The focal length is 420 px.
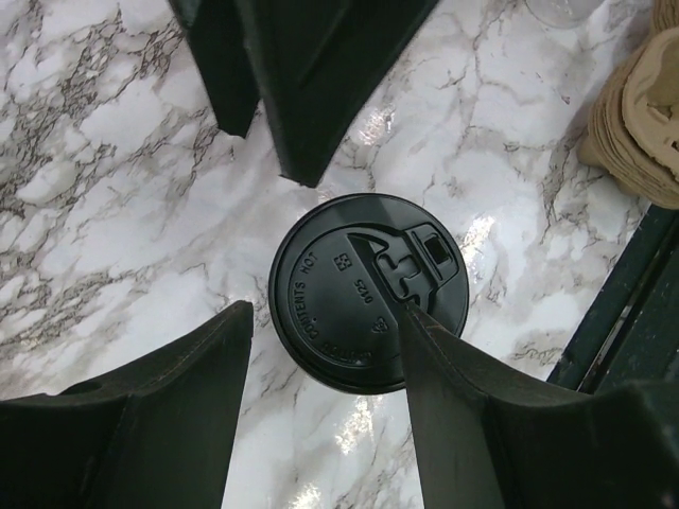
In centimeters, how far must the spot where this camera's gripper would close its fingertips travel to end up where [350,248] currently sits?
3.8

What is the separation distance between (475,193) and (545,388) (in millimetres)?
266

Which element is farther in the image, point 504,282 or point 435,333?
point 504,282

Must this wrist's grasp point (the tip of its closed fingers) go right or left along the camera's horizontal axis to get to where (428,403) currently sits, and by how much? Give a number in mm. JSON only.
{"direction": "right", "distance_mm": 27}

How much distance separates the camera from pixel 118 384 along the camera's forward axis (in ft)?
0.255

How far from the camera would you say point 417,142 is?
0.321 metres

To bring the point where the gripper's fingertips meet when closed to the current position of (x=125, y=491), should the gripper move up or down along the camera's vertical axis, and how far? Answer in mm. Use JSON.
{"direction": "down", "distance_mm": 19}

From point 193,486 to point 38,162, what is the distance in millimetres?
282

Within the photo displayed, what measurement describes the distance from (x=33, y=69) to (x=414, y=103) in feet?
0.905

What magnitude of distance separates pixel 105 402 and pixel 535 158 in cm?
34.7

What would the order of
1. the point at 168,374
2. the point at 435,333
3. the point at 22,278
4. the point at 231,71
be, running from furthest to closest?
1. the point at 22,278
2. the point at 231,71
3. the point at 435,333
4. the point at 168,374

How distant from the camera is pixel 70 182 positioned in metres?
0.281

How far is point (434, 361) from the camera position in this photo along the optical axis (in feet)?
0.308

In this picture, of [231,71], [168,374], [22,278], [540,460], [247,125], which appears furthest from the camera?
[22,278]

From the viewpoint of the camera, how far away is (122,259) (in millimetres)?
279

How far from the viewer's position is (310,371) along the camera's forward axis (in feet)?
0.566

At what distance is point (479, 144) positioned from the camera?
0.328 m

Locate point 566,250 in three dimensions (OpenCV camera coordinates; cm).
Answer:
(17.7, -0.7, 32.6)

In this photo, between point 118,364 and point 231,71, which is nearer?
point 231,71

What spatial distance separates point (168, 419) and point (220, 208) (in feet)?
0.760

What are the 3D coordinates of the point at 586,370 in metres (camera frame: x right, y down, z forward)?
(0.189, 0.086, 0.318)

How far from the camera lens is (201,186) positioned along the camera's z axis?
11.55 inches

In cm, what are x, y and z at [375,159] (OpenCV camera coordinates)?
(2.5, -7.6, 31.4)

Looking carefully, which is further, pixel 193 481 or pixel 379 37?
pixel 379 37

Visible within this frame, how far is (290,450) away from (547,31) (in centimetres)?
39.3

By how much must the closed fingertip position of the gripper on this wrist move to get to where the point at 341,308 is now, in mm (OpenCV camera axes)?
(6, 1, 23)

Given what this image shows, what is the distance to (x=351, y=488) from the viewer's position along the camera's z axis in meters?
0.280
